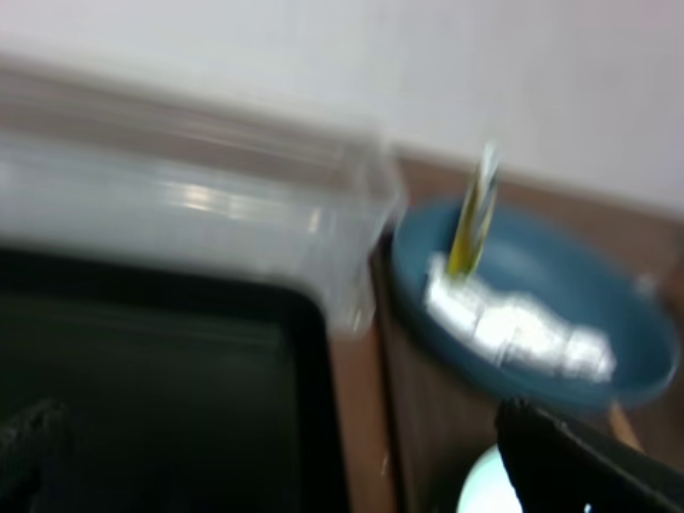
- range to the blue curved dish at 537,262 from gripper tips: 15 inches
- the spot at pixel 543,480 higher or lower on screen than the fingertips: lower
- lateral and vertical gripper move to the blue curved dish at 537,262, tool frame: 9 inches to the right, 4 inches down
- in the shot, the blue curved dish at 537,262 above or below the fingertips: above
